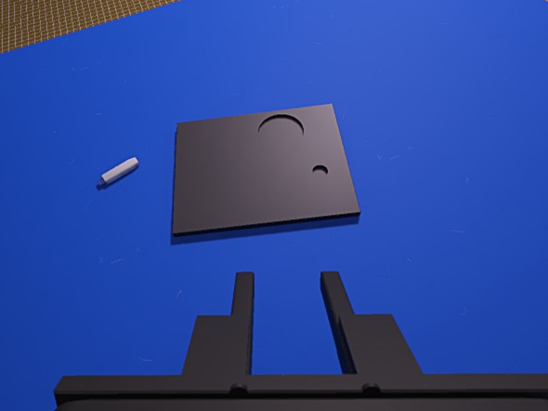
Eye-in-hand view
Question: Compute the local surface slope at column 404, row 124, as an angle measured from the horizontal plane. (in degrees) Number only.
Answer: 0

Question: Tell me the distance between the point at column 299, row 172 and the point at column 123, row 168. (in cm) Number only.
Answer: 18

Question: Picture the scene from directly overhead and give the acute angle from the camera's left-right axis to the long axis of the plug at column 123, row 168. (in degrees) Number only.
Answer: 37

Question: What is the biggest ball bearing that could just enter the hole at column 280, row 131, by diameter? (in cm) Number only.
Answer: 5

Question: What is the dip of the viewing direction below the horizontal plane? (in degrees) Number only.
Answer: 61

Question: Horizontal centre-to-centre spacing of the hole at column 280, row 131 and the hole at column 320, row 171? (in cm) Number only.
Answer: 6

